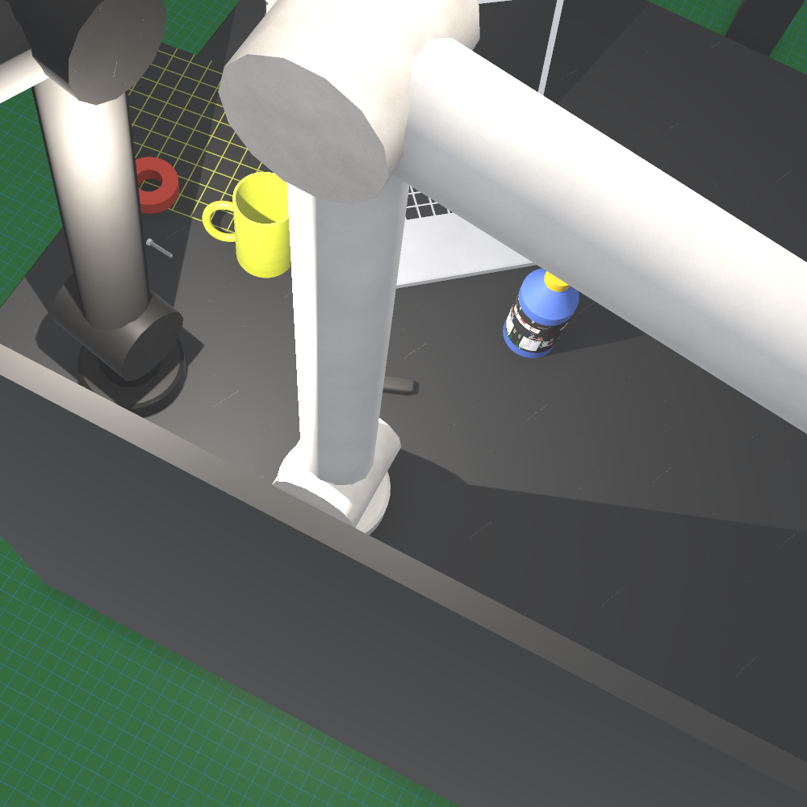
Out of the plug at 398,385 and pixel 440,783, closest to the camera is the plug at 398,385.
Out of pixel 68,149 and pixel 549,277, closest to the camera is pixel 68,149.
Out of pixel 288,312 and pixel 177,629, closest to the camera is pixel 288,312.
